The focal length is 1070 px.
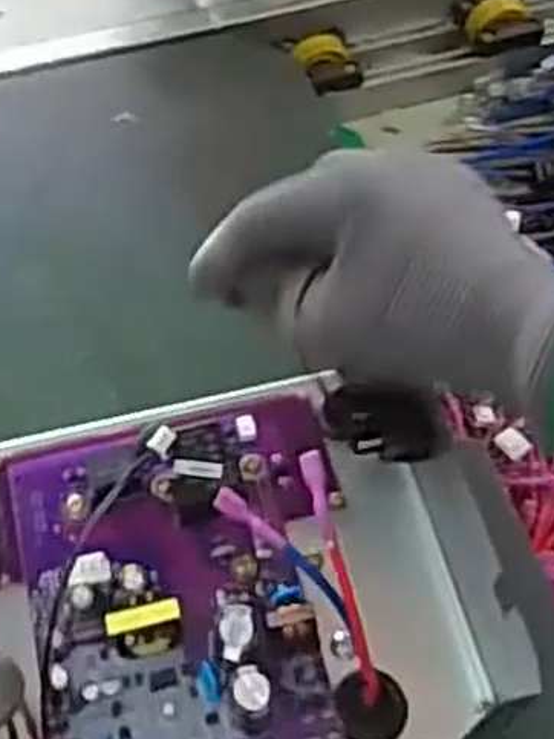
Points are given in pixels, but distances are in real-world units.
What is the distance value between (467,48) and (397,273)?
0.526m

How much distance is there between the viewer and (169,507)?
0.429 meters

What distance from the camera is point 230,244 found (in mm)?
394

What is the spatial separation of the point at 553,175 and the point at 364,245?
44.9 centimetres

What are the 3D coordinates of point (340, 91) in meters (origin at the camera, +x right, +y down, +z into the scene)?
(0.049, -0.209, 0.788)

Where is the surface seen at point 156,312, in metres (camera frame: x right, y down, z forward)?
(-0.072, -0.034, 0.638)

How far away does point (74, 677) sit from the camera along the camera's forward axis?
1.298 ft

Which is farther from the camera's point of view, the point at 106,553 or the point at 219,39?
the point at 219,39

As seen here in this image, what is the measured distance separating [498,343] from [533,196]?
0.484 metres

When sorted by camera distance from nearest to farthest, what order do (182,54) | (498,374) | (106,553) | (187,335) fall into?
(498,374) < (106,553) < (187,335) < (182,54)

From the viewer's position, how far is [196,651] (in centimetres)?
40.8

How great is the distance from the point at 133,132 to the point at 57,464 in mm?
336

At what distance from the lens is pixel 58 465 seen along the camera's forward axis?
43.6 centimetres

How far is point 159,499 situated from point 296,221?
5.20 inches

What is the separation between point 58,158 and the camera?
0.699 m

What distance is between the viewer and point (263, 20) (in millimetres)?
770

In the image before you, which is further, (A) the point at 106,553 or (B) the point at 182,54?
(B) the point at 182,54

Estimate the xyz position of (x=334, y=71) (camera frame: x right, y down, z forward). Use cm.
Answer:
(4.3, -22.0, 77.1)

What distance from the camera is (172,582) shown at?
41.7 cm

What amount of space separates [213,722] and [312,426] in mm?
123

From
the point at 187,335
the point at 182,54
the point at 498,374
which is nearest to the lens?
the point at 498,374

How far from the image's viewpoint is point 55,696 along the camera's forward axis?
1.282 feet
